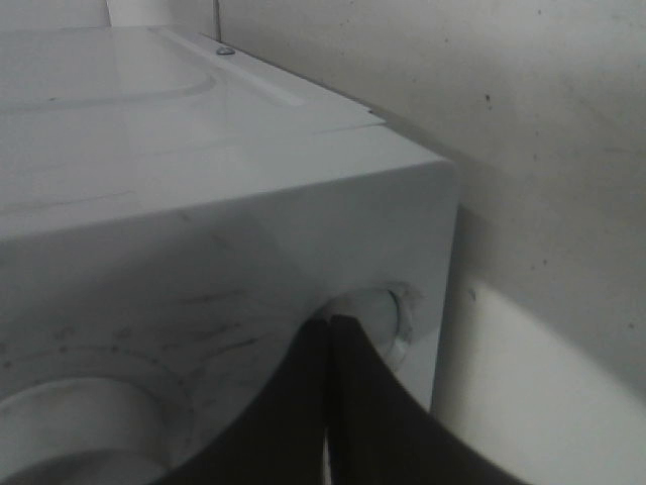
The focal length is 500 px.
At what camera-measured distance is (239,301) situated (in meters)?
0.10

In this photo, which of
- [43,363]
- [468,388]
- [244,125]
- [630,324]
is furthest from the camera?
[468,388]

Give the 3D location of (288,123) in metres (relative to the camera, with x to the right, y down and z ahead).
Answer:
(-0.010, -0.027, 0.139)

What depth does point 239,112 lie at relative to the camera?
5.78 inches

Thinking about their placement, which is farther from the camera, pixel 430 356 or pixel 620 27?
pixel 430 356

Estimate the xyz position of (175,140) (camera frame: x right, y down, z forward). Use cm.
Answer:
(-3.5, -2.0, 12.2)

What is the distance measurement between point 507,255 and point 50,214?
10.9 cm

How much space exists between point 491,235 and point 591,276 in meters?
0.03

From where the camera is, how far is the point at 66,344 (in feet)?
0.29

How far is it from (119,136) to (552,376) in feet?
0.41

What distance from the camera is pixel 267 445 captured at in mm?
68

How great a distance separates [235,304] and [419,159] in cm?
5.3

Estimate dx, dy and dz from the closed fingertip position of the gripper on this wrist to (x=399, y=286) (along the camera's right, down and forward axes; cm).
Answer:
(1.8, -1.6, 0.0)

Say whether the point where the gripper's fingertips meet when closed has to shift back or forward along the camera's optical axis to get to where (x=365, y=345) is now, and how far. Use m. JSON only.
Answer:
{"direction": "back", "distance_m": 0.020}

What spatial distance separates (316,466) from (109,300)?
4.8 centimetres

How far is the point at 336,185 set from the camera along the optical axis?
0.343 ft

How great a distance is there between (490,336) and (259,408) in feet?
0.30

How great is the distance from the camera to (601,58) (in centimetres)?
10.4

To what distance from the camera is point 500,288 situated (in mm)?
141

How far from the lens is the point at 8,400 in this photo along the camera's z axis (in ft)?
0.28

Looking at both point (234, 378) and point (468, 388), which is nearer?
point (234, 378)

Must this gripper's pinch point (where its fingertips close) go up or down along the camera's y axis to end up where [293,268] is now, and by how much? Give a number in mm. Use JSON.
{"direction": "up", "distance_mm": 22}

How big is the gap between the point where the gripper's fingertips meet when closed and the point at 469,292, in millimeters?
56

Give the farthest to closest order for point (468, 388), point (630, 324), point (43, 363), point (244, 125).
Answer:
point (468, 388)
point (244, 125)
point (630, 324)
point (43, 363)

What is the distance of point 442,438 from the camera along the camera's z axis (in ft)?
0.23

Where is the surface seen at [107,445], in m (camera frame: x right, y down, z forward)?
(-0.035, 0.037, 0.084)
